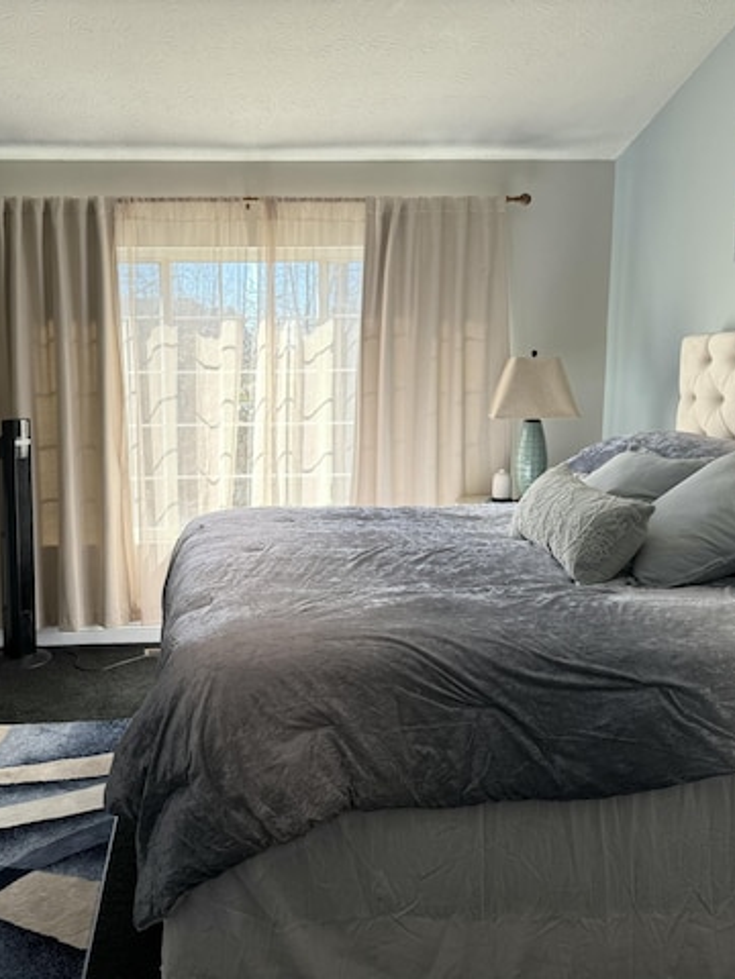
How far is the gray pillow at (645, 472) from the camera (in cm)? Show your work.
Edge pixels: (581, 479), (709, 460)
Real span ≈ 38.5 cm
Span in the image = sqrt((709 - 581)^2 + (479 - 460)^2) = 129 px
Focal length ≈ 920 px
Distance from the camera = focal length * real span / span in the image = 920 * 38.5 / 129 = 274.6 cm
